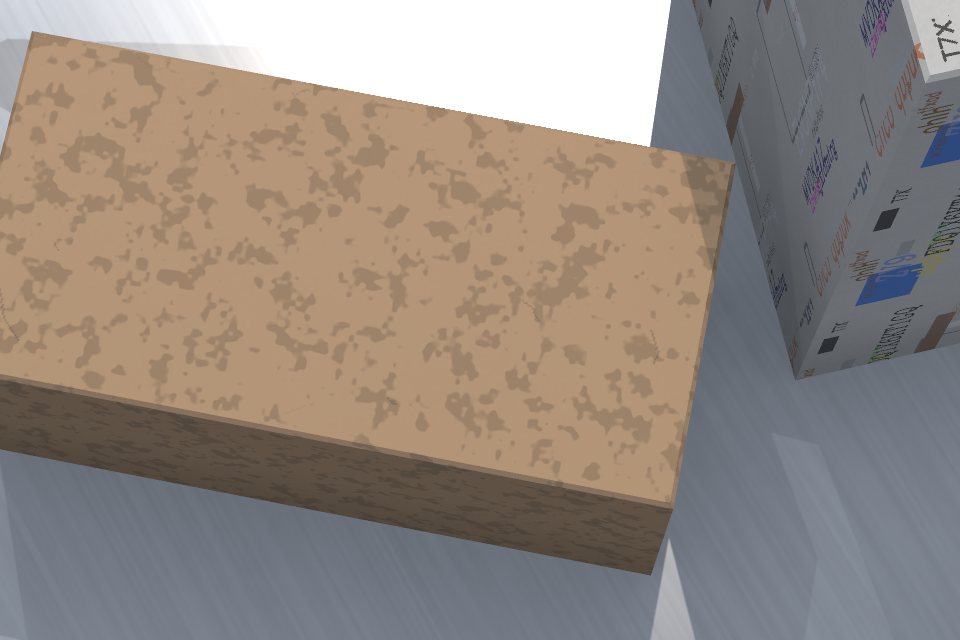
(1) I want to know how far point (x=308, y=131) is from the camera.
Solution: About 53.3 cm.
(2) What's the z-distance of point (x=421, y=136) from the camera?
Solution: About 53.2 cm.
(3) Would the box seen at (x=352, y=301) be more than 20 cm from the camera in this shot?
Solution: Yep.
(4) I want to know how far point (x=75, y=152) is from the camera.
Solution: About 53.1 cm.
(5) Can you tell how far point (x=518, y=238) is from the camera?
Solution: About 52.7 cm.
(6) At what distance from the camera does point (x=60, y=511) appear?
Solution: About 57.7 cm.
